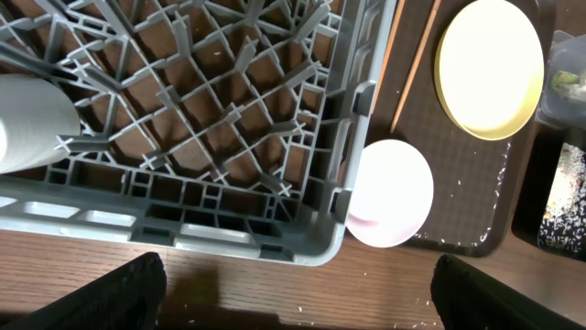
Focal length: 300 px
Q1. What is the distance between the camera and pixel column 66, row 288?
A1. About 0.286 meters.

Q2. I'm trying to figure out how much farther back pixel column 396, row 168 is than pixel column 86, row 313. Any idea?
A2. I'd say 0.294 meters.

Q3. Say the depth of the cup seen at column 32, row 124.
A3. 0.205 meters or so.

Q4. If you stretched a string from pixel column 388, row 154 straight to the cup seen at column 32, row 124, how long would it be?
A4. Estimated: 0.326 meters.

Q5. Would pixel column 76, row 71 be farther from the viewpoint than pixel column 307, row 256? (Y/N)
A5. N.

